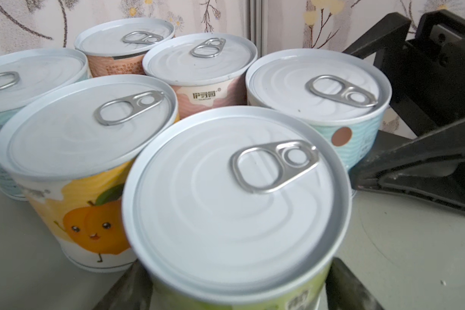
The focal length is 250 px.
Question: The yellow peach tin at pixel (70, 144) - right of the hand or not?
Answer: No

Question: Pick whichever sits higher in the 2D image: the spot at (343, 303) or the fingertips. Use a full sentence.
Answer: In the 2D image, the fingertips appear higher than the spot at (343, 303).

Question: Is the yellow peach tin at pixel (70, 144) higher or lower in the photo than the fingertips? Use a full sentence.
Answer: The yellow peach tin at pixel (70, 144) is higher in the photo.

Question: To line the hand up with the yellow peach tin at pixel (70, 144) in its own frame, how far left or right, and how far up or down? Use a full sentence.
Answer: The gripper should go 0.07 m to the left and 0.03 m up.

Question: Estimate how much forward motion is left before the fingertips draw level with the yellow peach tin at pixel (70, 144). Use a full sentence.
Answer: In the gripper's forward direction, the gap from the tips to the yellow peach tin at pixel (70, 144) measures 0.03 m.

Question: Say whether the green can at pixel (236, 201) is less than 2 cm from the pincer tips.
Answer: No

